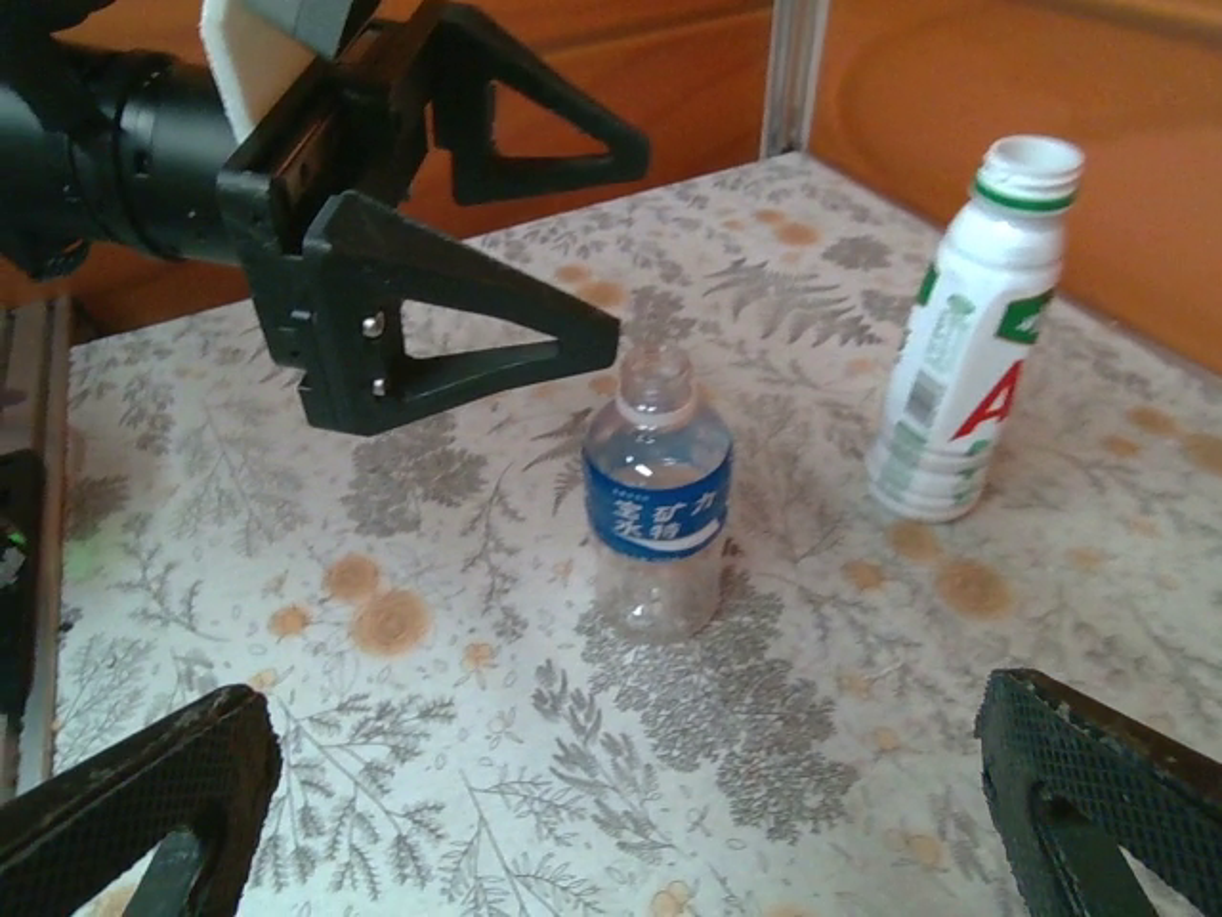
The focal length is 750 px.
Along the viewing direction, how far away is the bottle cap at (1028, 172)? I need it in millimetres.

Approximately 295 millimetres

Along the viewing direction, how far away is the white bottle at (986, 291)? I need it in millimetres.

Approximately 319 millimetres

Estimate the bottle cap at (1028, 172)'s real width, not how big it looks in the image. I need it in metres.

Approximately 0.036 metres

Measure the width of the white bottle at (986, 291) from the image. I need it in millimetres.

Approximately 52 millimetres

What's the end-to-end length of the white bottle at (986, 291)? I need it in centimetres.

Approximately 19.6 centimetres

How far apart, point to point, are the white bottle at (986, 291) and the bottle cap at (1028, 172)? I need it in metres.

Approximately 0.049 metres

